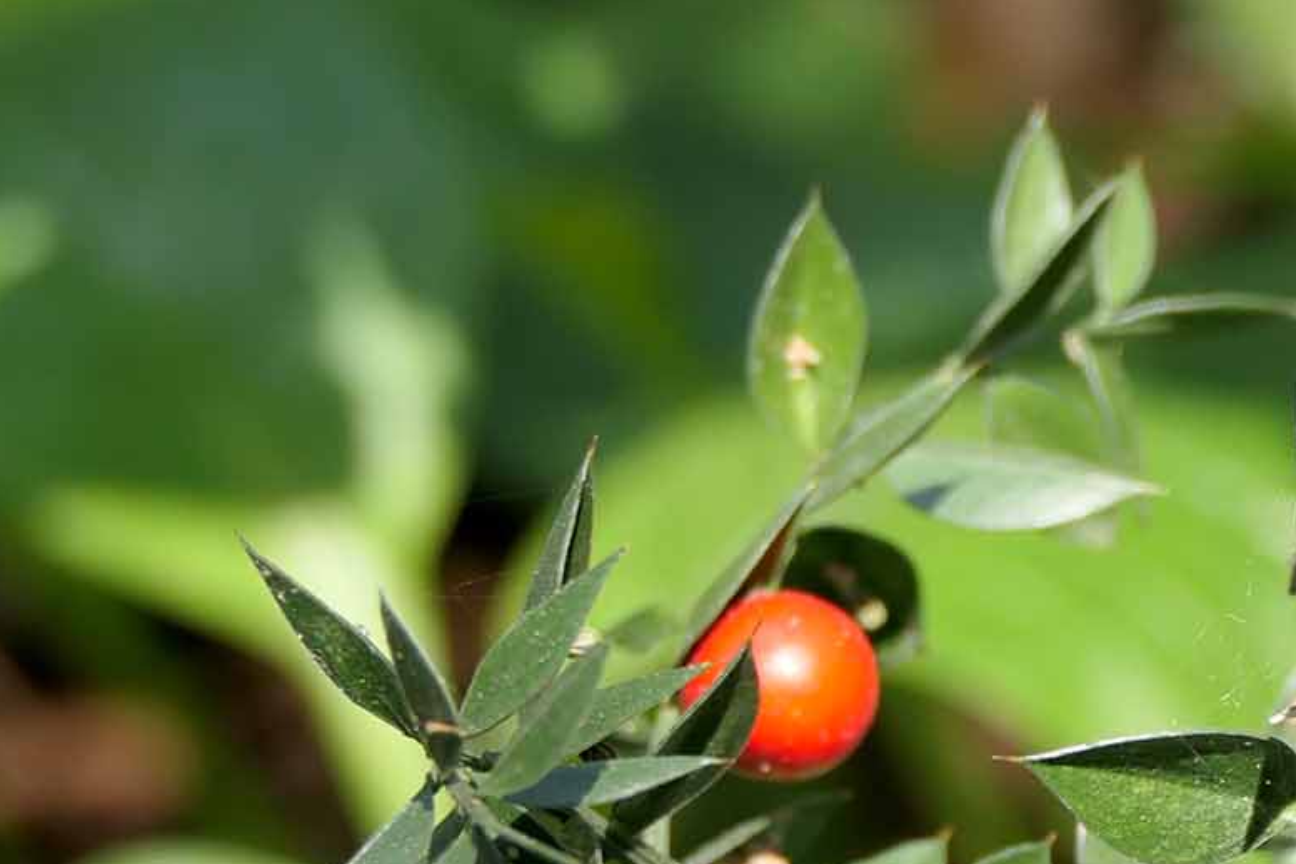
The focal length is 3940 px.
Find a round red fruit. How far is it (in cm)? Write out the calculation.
Position in the image: (796, 681)
Edges: (754, 589), (833, 766)
Span in the image = sqrt((833 - 754)**2 + (766 - 589)**2) = 194 px
Physical span ~ 1.2 cm
Distance = focal length * physical span / span in the image = 3940 * 1.2 / 194 = 24.4 cm
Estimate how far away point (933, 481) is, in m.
0.265
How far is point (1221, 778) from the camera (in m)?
0.223
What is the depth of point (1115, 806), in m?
0.220
